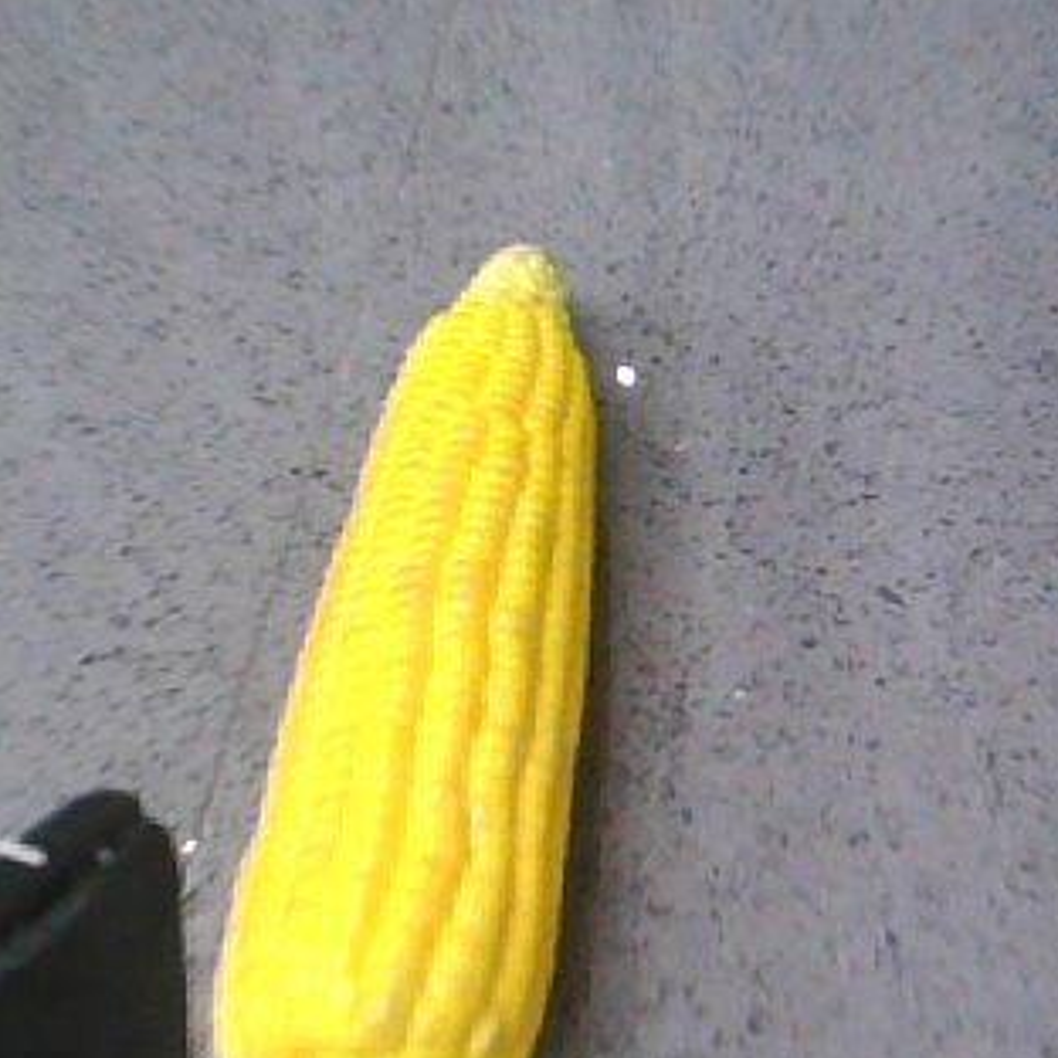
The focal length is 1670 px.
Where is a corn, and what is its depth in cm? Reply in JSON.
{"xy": [381, 991], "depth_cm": 23.2}
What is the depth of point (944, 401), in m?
0.360
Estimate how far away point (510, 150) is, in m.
0.418
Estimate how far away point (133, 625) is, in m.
0.328
